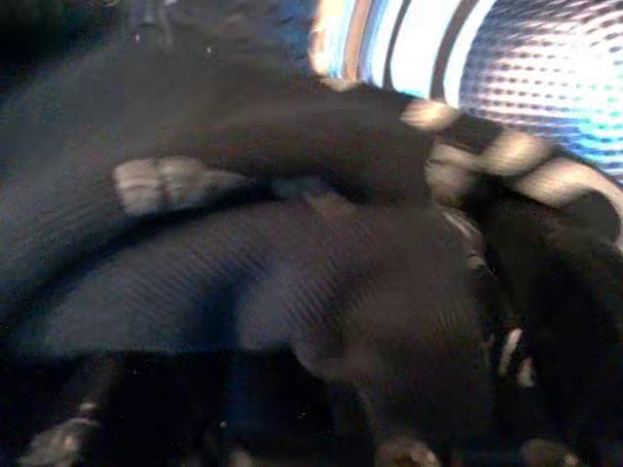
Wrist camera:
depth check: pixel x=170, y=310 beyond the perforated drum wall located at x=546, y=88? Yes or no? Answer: no
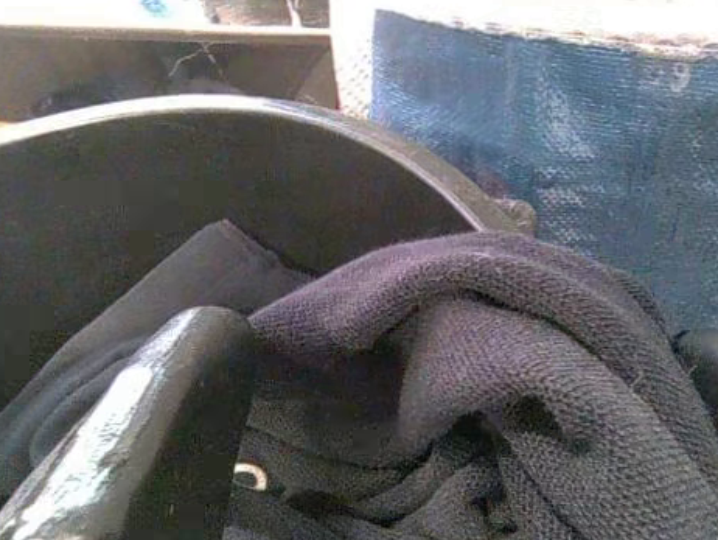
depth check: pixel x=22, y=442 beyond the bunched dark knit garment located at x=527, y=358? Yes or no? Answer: yes
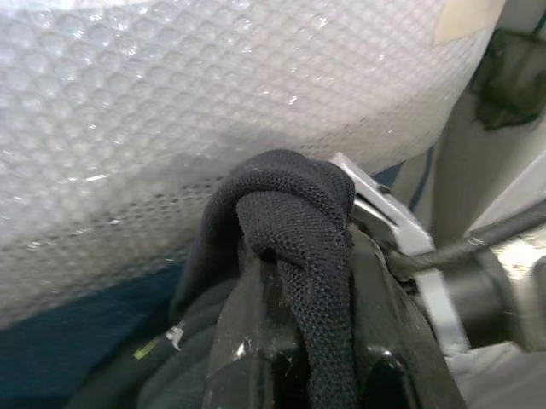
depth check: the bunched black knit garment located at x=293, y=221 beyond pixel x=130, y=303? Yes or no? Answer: no
